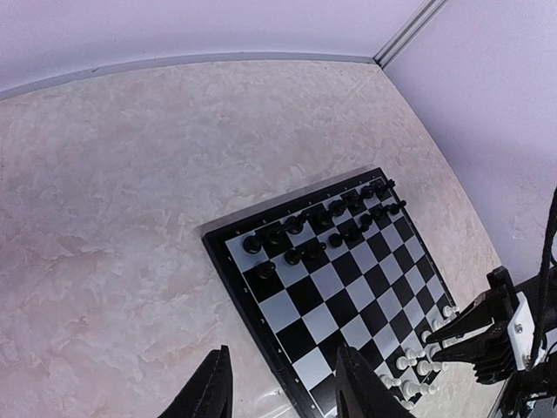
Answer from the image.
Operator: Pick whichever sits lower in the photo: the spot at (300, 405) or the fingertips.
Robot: The spot at (300, 405).
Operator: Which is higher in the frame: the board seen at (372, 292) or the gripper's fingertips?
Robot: The board seen at (372, 292).
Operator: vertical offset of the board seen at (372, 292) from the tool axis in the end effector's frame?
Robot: Down: 14.0 centimetres.
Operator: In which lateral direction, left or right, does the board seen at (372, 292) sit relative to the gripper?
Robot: Right.
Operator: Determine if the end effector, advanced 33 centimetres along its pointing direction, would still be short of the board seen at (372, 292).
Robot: No.
